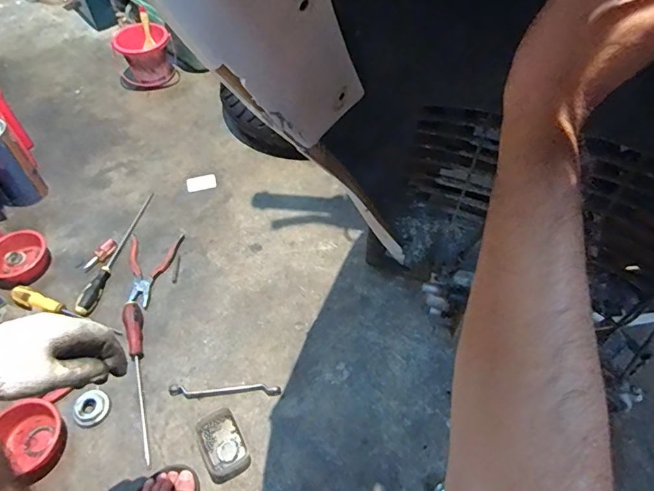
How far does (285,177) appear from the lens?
3.955 ft

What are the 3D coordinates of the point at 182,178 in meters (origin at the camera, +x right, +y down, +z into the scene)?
(-0.371, -0.171, 1.195)

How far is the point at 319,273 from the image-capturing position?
1013 millimetres

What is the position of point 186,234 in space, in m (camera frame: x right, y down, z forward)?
(-0.326, -0.026, 1.079)

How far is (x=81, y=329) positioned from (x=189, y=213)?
27.78 inches

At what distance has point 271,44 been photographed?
30.6 cm

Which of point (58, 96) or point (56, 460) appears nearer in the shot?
point (56, 460)

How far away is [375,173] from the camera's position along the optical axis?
60.5 centimetres

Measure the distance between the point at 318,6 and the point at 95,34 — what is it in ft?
5.562

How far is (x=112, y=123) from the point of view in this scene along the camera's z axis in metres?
1.350

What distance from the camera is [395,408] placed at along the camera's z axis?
838 millimetres

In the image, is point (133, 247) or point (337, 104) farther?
point (133, 247)

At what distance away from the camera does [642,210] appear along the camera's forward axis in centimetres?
52.8

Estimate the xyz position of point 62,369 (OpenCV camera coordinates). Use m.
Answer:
(-0.239, 0.112, 0.419)

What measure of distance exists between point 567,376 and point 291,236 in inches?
34.50

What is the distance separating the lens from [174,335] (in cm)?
92.6

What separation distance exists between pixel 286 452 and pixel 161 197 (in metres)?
0.695

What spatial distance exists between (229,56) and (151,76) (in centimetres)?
131.6

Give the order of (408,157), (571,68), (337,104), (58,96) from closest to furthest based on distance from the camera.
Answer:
(571,68) < (337,104) < (408,157) < (58,96)

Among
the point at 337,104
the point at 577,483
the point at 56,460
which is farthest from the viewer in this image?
the point at 56,460

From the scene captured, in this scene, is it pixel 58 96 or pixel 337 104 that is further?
pixel 58 96

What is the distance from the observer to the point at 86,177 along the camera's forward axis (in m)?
1.217

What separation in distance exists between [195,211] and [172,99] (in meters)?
0.488
